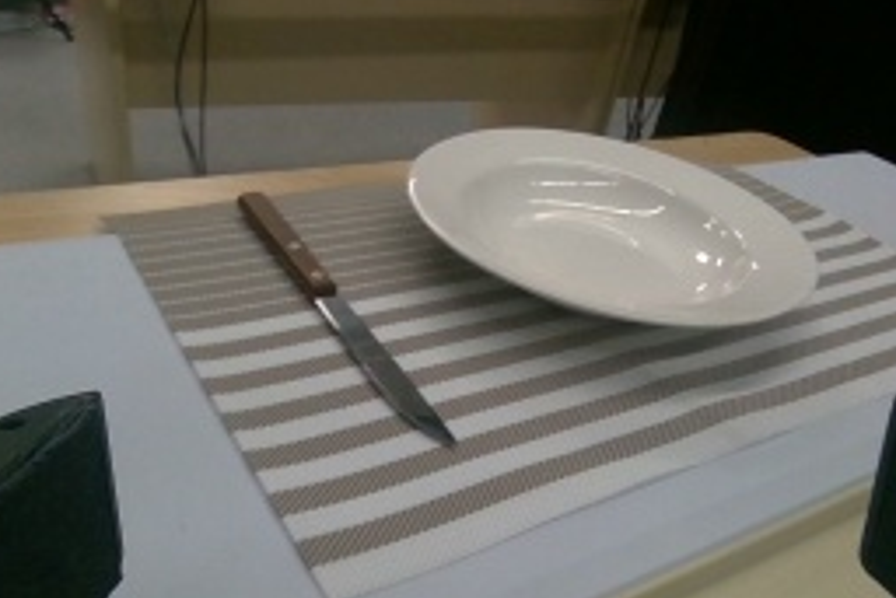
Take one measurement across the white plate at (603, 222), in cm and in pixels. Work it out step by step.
Physical span ≈ 20.5 cm
Opposite edges: (411, 184), (814, 273)
Apparent span = √((814 - 411)² + (273 - 184)²) = 413 px
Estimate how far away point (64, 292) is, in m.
0.335
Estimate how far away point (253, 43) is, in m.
1.498
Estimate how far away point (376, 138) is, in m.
2.322
